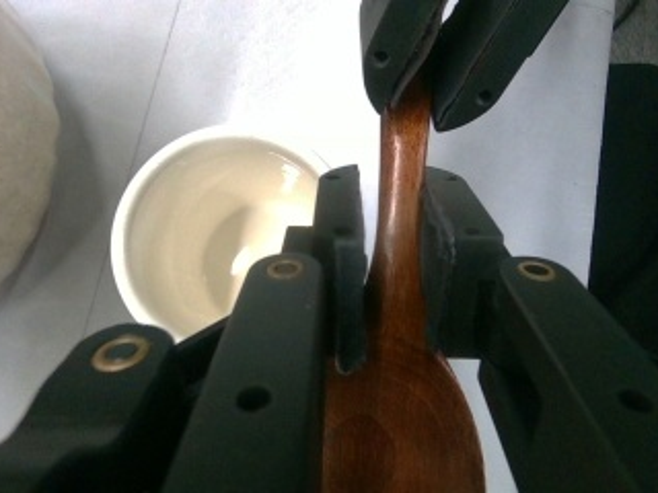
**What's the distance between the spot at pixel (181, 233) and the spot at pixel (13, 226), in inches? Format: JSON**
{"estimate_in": 2.6}

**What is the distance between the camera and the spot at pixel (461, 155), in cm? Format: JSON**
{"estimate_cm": 19.5}

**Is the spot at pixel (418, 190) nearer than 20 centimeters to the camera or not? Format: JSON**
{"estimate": true}

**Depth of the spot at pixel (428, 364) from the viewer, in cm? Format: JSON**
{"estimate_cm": 8.8}

